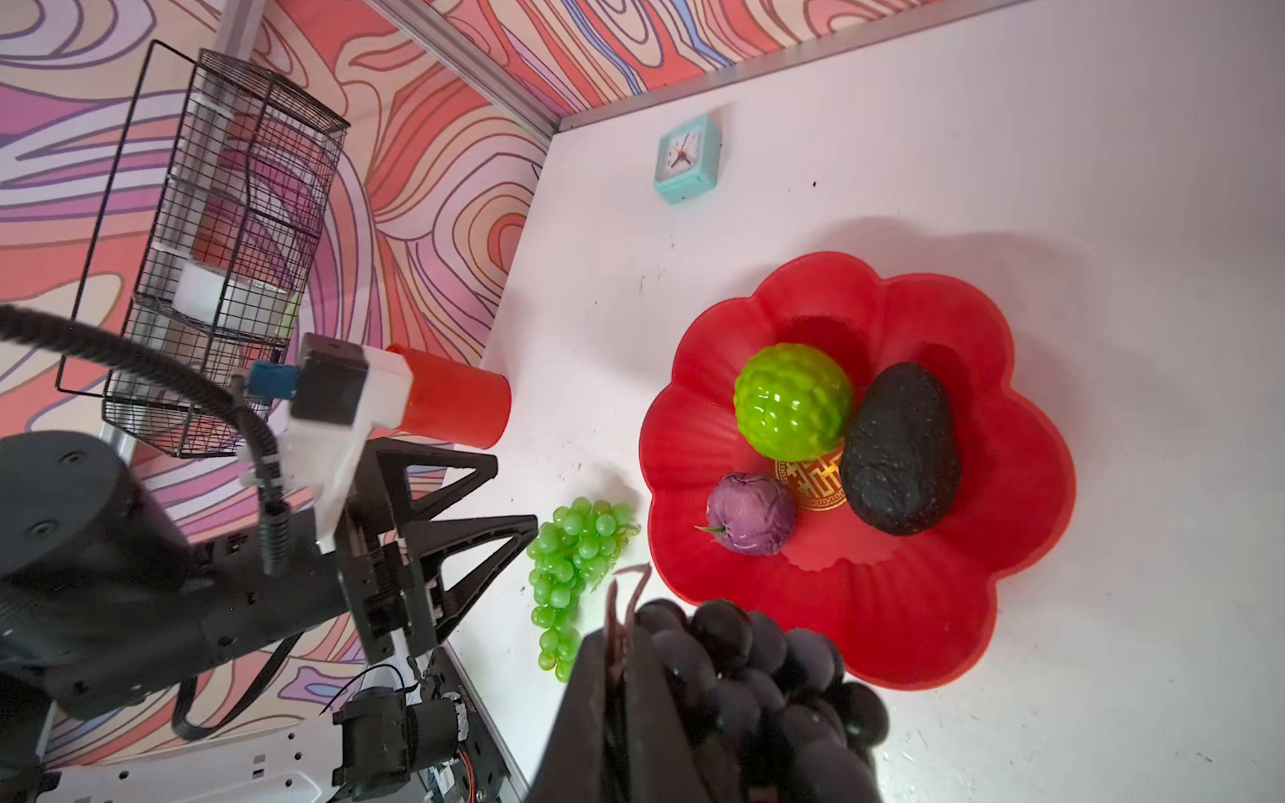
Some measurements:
If the camera were level and pointing due north, would the blackish avocado be toward the east or west?
east
If this photo were rotated 180 degrees, would the blackish avocado end up left of centre?
yes
